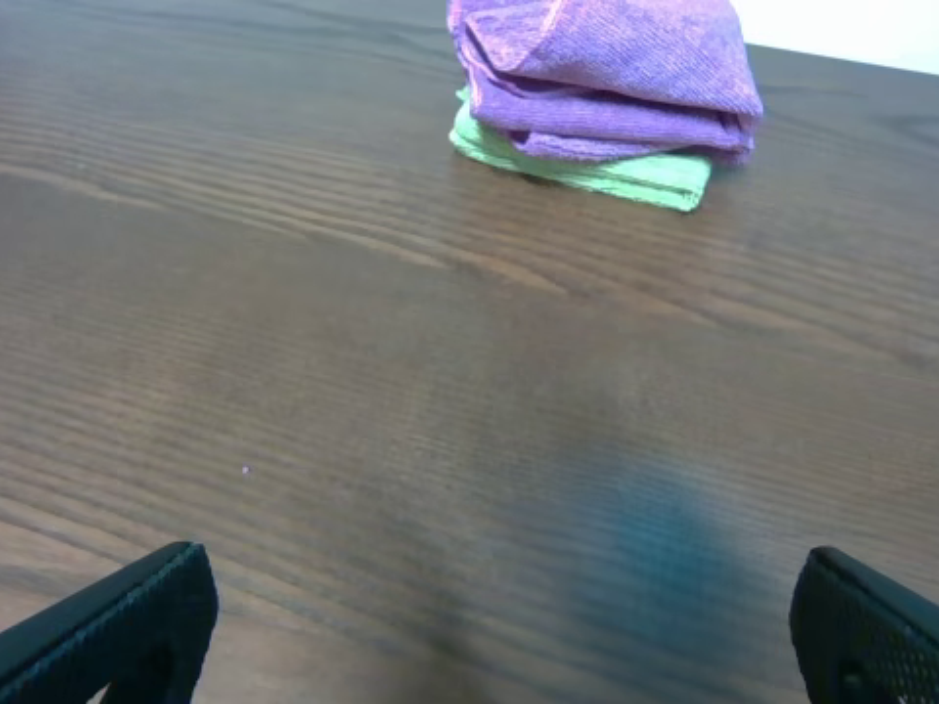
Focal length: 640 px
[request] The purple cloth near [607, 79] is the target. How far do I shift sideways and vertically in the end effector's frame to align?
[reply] The gripper should go 0.053m right and 0.056m up.
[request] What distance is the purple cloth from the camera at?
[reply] Estimated at 0.304m.
